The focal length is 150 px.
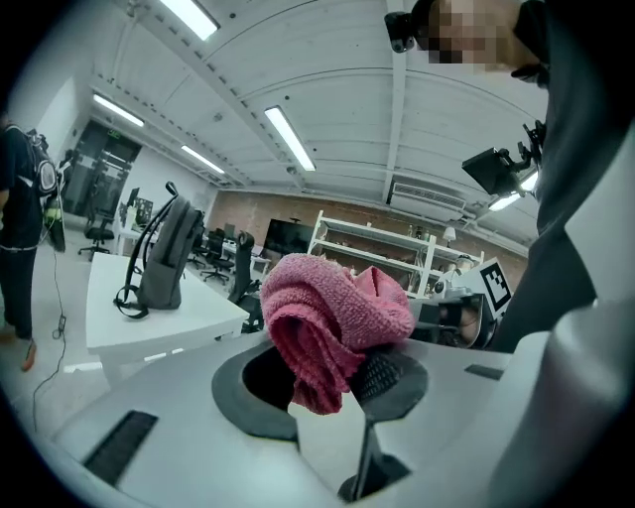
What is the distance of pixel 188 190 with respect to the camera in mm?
3740

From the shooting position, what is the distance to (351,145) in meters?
2.04

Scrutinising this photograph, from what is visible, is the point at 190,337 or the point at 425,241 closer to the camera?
the point at 190,337

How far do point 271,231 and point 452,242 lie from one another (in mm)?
4155

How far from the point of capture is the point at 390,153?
68.55 inches

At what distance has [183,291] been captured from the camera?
580mm

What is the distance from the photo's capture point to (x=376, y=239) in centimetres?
305.0

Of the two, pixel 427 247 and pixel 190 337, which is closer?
pixel 190 337

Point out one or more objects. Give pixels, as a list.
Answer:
- cloth (333, 326)
- backpack (163, 263)

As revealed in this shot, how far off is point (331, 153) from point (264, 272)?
300.7 centimetres

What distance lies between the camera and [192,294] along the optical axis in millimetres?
603

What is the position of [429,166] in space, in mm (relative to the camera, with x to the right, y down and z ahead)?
(1723, -1374, 1855)

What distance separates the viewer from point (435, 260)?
2615 millimetres

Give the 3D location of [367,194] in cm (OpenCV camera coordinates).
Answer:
(111.5, -135.5, 326.1)

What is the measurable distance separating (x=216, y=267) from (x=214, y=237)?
0.68 m

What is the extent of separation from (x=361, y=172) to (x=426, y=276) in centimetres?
221.9

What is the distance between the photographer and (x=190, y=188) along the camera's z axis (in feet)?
12.41

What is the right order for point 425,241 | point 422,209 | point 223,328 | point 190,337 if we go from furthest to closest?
point 422,209 → point 425,241 → point 223,328 → point 190,337
